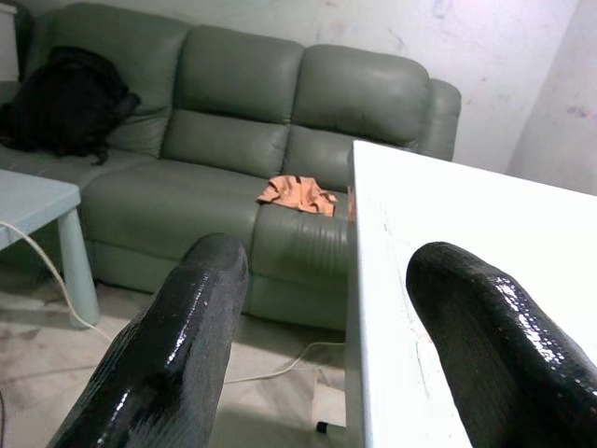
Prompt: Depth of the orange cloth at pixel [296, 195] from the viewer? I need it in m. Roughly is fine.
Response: 1.20

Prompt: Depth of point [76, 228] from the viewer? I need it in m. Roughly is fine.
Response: 1.01

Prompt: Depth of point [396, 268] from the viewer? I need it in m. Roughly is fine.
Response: 0.35

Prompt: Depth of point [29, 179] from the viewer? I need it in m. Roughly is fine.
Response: 0.98

